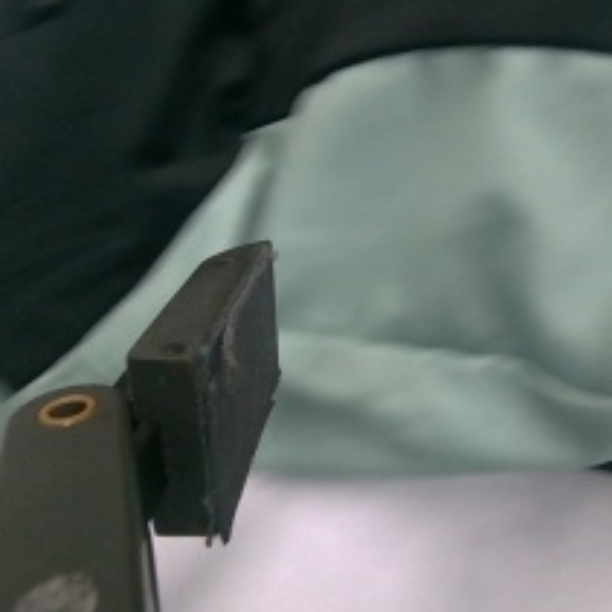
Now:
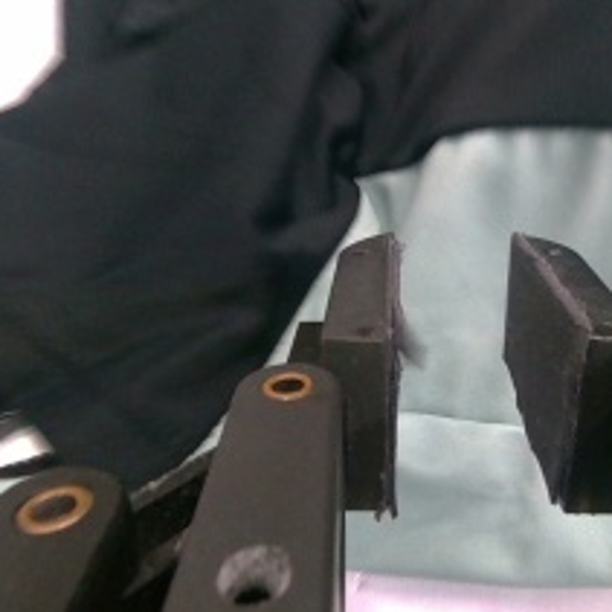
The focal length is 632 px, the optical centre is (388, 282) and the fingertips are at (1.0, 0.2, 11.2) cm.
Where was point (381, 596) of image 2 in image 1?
[291, 499]
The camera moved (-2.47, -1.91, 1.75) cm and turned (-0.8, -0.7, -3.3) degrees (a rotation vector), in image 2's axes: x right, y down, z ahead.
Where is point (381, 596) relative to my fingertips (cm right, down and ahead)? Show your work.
Same point in image 1: (291, 499)
Lens distortion: small
Corrected for the turn = (291, 499) rotated by (0.8, 0.7, 3.3) degrees = (287, 483)
Parallax in y = 483 − 596 = -113 px
Pixels from centre = 483 − 282 = 201 px
Depth = (focal length × move down − pixels from centre × move ahead) ÷ parallax = (632 × (-1.91) − 201 × 1.75) ÷ (-113) = (-1207.12 − 351.75) ÷ (-113) = -1558.87 ÷ (-113) = 13.8 cm
Right of the camera = (x − centre x) × depth ÷ focal length = (381 − 388) × 13.8 ÷ 632 = -0.2 cm
Down from the camera = (y − centre y) × depth ÷ focal length = (596 − 282) × 13.8 ÷ 632 = 6.9 cm
From the fingertips = (right, down, depth) − fingertips = (-0.2, 6.9, 13.8) − (1.0, 0.2, 11.2) = (-1.2, 6.7, 2.6) cm
Is that point where the fingertips would close? no
